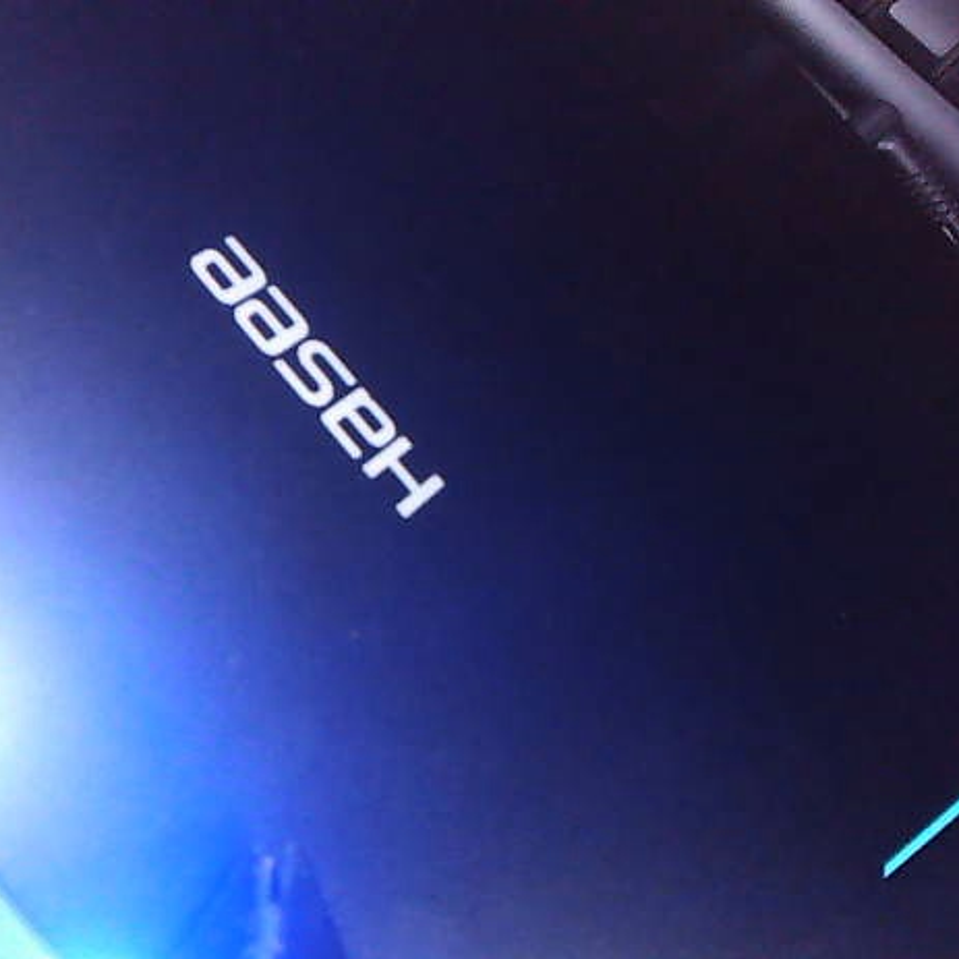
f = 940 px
(1) What's the lateral misalignment of the separate black desktop keyboard seen at x=953, y=42 relative to the jaws?
1. right: 14.9 centimeters
2. left: 14.9 centimeters
Solution: 1.
(2) Homework: in the wrist camera image, how far above or below the gripper axis is the separate black desktop keyboard seen at x=953, y=42?
1. up: 5.6 centimeters
2. down: 5.6 centimeters
Solution: 1.
(3) Guess how far the separate black desktop keyboard seen at x=953, y=42 is from the lens.
1. 214.5 centimeters
2. 22.8 centimeters
3. 48.1 centimeters
4. 101.6 centimeters
Solution: 2.
